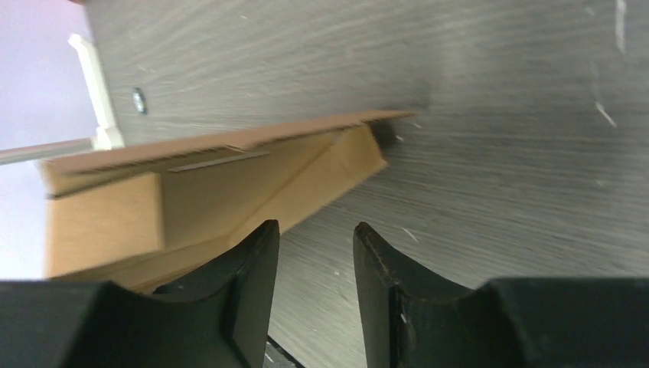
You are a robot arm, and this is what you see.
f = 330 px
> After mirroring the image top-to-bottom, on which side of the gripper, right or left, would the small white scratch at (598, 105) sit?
right
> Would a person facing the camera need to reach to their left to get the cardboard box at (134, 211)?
no
